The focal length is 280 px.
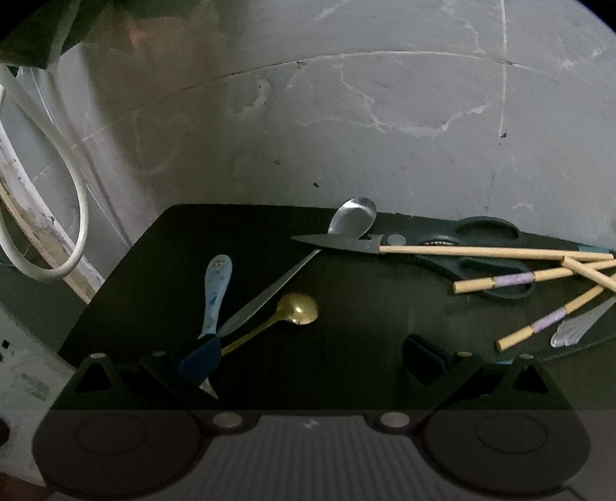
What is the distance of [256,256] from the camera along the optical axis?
0.237 m

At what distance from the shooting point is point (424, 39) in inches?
5.09

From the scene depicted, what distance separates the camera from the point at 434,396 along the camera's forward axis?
6.8cm

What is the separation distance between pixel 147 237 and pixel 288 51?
0.255m

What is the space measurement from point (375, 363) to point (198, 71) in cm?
26.7

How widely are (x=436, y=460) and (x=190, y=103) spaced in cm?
29.7

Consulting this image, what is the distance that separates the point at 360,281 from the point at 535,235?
167 mm

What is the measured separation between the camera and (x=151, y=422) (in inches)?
1.92

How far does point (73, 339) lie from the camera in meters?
0.206

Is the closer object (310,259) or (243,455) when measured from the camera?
(243,455)

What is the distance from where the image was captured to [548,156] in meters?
0.147

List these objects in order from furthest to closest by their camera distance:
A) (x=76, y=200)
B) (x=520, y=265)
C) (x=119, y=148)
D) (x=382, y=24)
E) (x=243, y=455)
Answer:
(x=76, y=200) → (x=119, y=148) → (x=520, y=265) → (x=382, y=24) → (x=243, y=455)

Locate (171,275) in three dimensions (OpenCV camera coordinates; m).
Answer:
(-0.130, 0.010, 0.241)

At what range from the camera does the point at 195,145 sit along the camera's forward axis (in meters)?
0.261

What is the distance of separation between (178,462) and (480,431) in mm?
61

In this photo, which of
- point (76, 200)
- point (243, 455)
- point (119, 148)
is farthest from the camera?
point (76, 200)

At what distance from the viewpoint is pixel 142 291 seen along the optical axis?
0.234 metres

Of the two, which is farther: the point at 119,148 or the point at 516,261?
the point at 119,148

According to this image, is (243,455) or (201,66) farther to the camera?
(201,66)

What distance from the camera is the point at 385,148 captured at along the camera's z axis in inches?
8.00

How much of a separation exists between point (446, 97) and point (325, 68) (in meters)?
0.087

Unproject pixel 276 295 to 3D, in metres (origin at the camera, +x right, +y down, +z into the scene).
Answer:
(-0.026, 0.022, 0.204)

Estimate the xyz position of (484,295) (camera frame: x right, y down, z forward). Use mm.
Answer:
(116, 21, 168)
